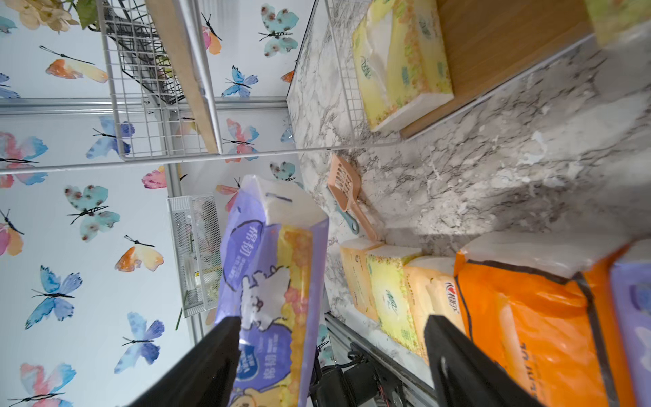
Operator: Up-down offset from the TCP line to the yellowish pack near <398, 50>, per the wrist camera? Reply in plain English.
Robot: According to the wrist camera, the yellowish pack near <398, 50> sits relative to the claw's center line at 11.3 cm up.
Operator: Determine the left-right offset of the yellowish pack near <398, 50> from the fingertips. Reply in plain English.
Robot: Laterally, the yellowish pack near <398, 50> lies away from the gripper tips by 6.8 cm to the right.
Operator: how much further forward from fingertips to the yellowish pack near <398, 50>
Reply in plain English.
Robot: The approach-axis offset between the TCP and the yellowish pack near <398, 50> is 20.1 cm.
